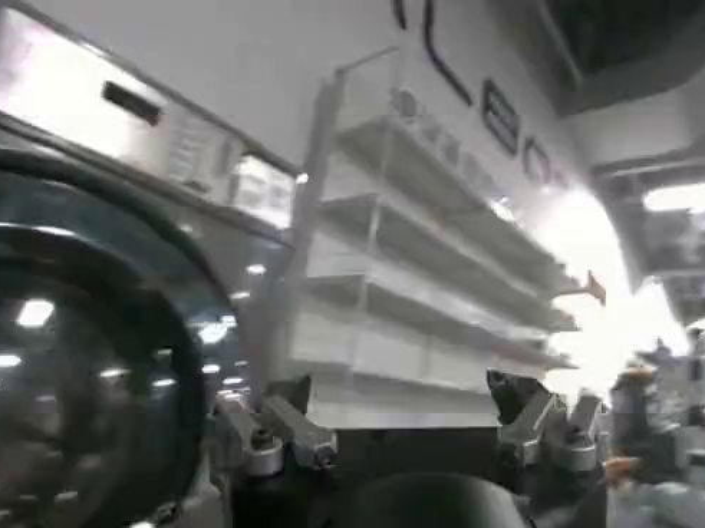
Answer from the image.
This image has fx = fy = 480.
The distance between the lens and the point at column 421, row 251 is 2.47 m.
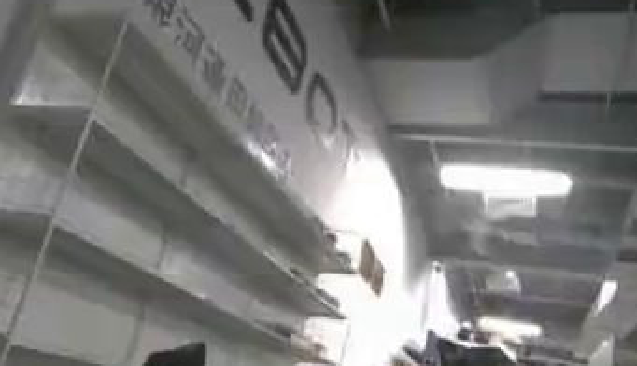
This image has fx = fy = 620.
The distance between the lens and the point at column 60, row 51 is 2.01 m.
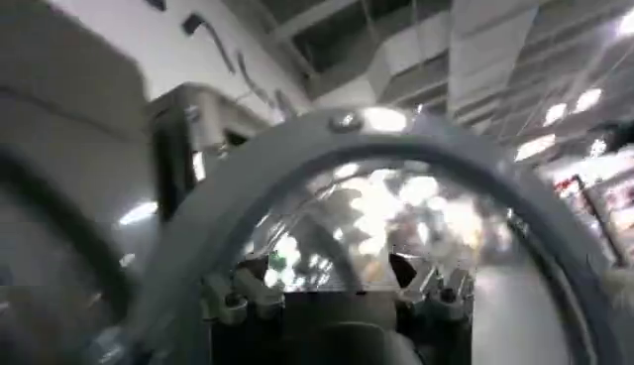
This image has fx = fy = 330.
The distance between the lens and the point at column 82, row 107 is 0.36 m.
